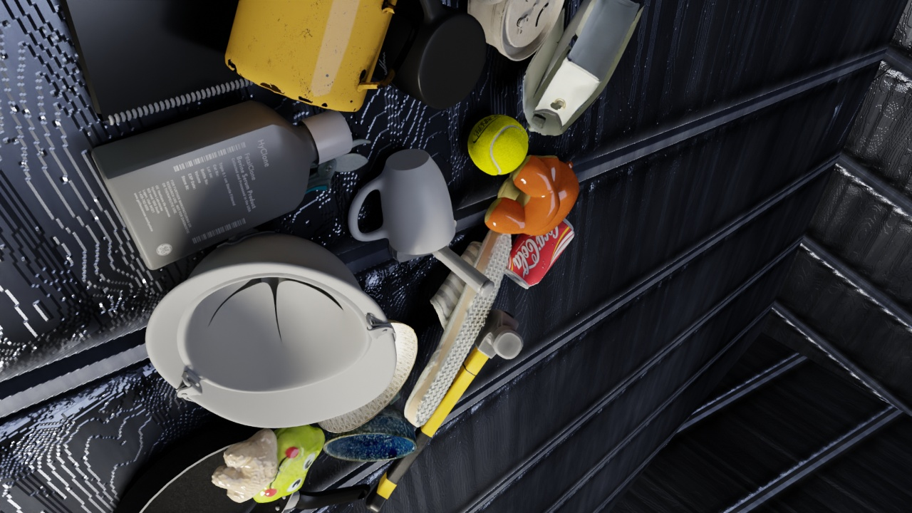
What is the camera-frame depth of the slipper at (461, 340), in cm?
82.1
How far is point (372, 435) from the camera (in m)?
0.78
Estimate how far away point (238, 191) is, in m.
0.46
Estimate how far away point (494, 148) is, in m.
0.69
